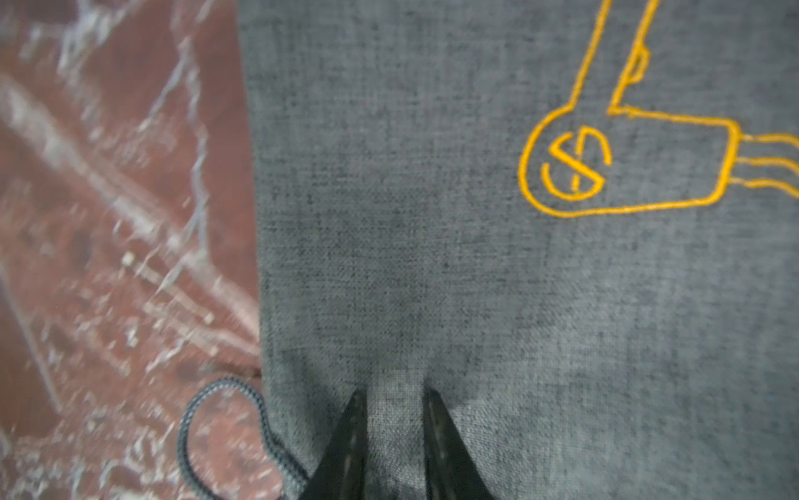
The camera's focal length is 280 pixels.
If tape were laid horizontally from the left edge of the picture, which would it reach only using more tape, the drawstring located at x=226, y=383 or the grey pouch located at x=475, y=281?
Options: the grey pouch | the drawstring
the grey pouch
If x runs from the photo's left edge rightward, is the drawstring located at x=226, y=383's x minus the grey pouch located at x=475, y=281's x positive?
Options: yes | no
no
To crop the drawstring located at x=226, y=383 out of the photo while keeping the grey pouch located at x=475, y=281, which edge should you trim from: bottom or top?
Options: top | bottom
bottom
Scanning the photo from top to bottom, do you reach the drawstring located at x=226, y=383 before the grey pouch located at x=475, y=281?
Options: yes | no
no
